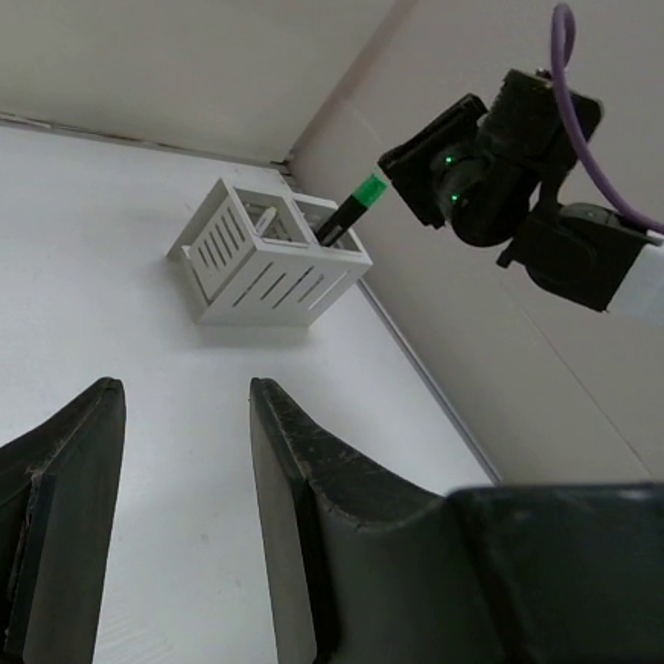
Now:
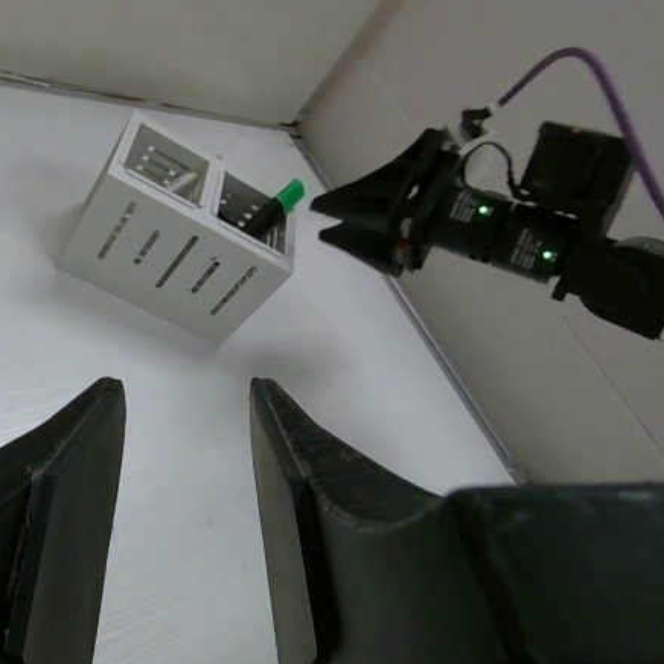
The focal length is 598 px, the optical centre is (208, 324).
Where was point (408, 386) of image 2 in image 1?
[400, 409]
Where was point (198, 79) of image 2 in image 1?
[192, 120]
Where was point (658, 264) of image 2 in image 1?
moved
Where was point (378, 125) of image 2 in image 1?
[364, 162]
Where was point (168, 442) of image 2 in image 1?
[163, 460]
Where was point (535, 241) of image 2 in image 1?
moved
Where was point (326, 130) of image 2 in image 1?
[315, 167]
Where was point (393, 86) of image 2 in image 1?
[377, 124]
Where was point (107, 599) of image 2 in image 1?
[104, 610]
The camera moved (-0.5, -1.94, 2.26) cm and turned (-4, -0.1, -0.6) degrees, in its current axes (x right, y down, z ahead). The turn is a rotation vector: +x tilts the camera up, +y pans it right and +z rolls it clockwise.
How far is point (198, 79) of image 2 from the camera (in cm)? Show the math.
Same point in image 1: (192, 120)
Lens distortion: small
With the camera's turn undone = (192, 120) rotated by (4, 0.1, 0.6) degrees = (195, 72)
Parallax in y = 72 - 79 = -7 px, too small to triangulate
Depth: about 86.8 cm
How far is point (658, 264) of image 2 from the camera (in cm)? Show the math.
Same point in image 1: it moved, so can't triangulate
Depth: about 40.7 cm
